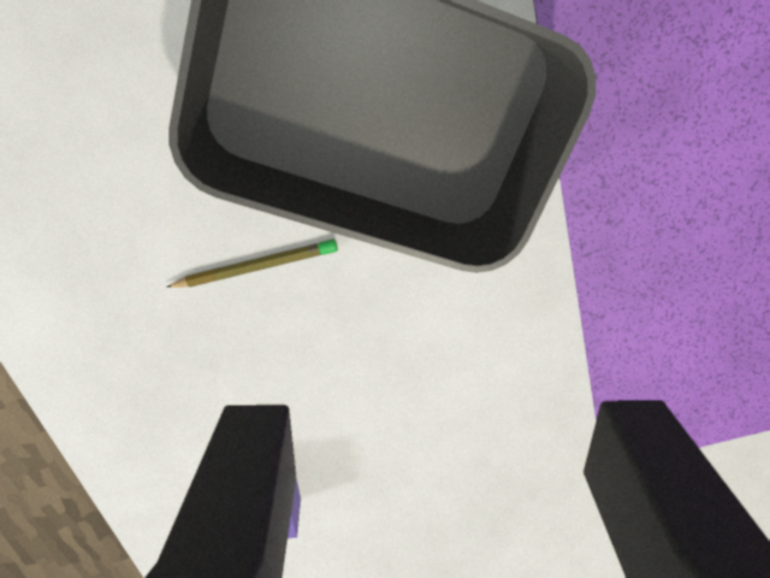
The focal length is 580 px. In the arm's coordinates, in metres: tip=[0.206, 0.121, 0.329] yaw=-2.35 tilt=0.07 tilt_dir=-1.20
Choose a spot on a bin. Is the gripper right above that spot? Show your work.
Bin: at (381, 119)
Going straight down, the gripper lands at: (375, 113)
Gap right in the image ~ 0.003 m
Gap up in the image ~ -0.003 m
Image right, in the arm's axes = (cos(yaw), sin(yaw)) = (cos(-2.35), sin(-2.35)) = (-0.703, -0.711)
Image up, in the arm's axes = (-sin(yaw), cos(yaw)) = (0.711, -0.703)
Move = gap right * image right + gap up * image up = 0.003 * (-0.703, -0.711) + (-0.003) * (0.711, -0.703) = (-0.004, 0.000) m
Target = tip + move = (0.206, 0.121) + (-0.004, 0.000) = (0.202, 0.121) m
Length of the move = sqrt((-0.004)**2 + 0.000**2) = 0.004 m
Lined up (within 0.02 m)? 0.004 < 0.02, so yes
